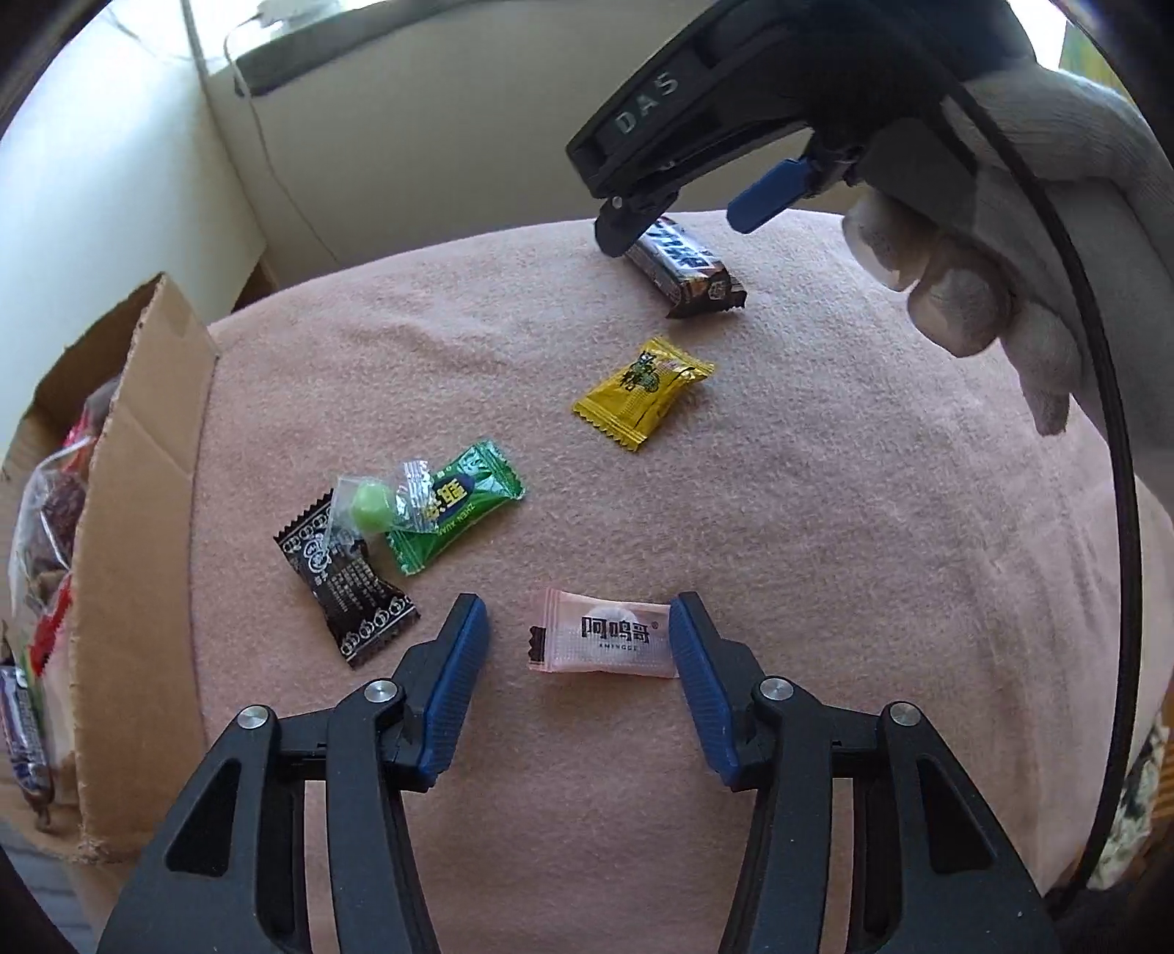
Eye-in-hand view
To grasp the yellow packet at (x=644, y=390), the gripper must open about 23 millimeters.
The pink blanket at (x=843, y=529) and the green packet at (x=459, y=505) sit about 126 millimeters from each other.
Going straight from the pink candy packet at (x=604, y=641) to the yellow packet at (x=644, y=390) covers 84 millimeters.
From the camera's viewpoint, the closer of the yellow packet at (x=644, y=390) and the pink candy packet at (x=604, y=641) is the pink candy packet.
